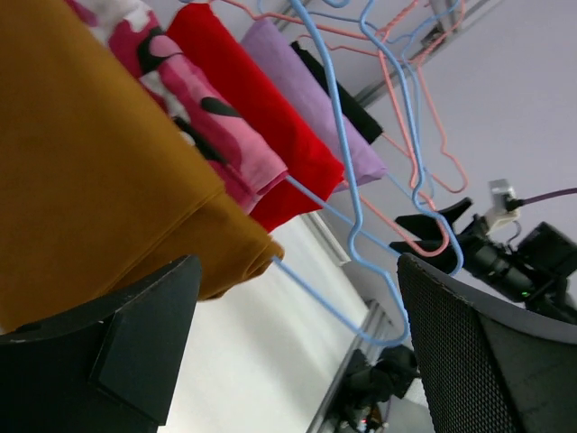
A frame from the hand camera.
<question>Estimate depth: the surface at <423, 381>. Answer in cm. Roughly is fine.</question>
<answer>about 12 cm</answer>
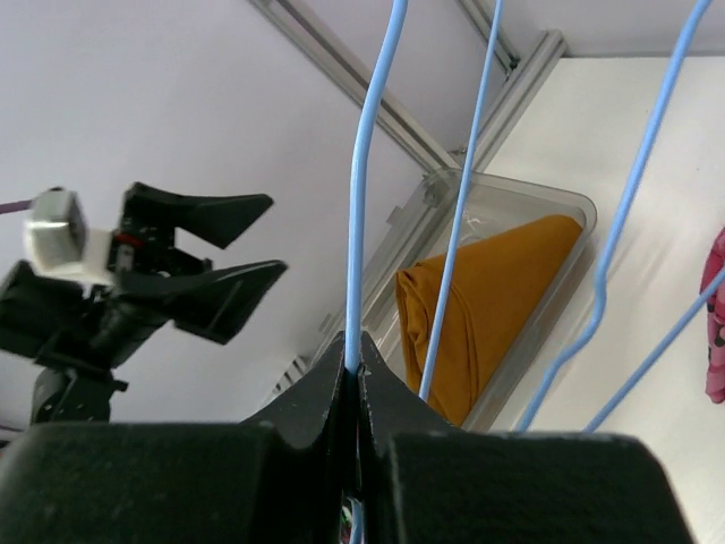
<question>Estimate depth: the surface at <369, 308>. Answer in cm. Roughly is fine.</question>
<answer>about 77 cm</answer>
